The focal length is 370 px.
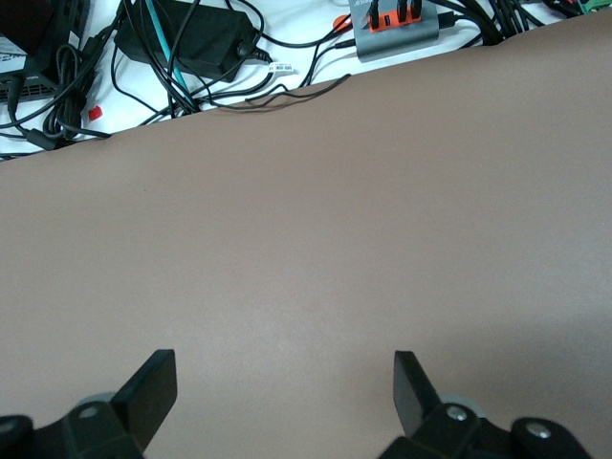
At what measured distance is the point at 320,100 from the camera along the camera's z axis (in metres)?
0.437

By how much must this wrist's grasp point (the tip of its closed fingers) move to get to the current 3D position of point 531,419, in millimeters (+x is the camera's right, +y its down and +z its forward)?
(71, -11, -64)

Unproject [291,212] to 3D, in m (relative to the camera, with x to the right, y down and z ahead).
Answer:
(-0.020, -0.023, 0.409)

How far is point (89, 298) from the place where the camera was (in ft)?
1.440

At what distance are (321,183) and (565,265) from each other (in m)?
0.247

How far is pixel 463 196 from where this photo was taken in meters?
0.371

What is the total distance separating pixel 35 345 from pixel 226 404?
0.836 feet

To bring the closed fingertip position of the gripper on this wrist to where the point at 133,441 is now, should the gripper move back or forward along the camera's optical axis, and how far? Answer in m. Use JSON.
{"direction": "back", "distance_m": 0.078}

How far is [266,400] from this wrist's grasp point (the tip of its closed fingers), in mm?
225

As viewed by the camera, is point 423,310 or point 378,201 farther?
point 378,201

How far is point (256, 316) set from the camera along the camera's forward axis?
1.269 ft

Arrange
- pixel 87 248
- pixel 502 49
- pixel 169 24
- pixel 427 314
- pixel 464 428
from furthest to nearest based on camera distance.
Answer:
pixel 169 24
pixel 87 248
pixel 502 49
pixel 427 314
pixel 464 428

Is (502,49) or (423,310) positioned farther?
(502,49)

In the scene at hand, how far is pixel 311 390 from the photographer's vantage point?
0.355 metres

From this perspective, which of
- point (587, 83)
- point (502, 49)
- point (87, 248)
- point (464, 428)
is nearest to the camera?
point (464, 428)

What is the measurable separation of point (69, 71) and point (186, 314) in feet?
1.320

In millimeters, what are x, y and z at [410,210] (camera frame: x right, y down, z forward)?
(104, -23, 380)

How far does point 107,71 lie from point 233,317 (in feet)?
1.382

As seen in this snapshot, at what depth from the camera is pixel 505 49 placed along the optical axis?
0.401 meters

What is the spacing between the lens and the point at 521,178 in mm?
363

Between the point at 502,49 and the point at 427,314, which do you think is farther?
the point at 502,49

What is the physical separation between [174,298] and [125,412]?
0.315 meters

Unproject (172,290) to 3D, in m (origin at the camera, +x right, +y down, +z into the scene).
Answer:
(-0.154, 0.064, 0.417)

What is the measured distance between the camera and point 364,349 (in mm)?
354

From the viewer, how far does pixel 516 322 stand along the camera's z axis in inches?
13.04

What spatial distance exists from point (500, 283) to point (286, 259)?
0.689 ft

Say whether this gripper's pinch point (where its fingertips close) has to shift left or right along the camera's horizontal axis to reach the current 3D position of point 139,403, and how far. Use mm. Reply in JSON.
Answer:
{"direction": "left", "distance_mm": 45}
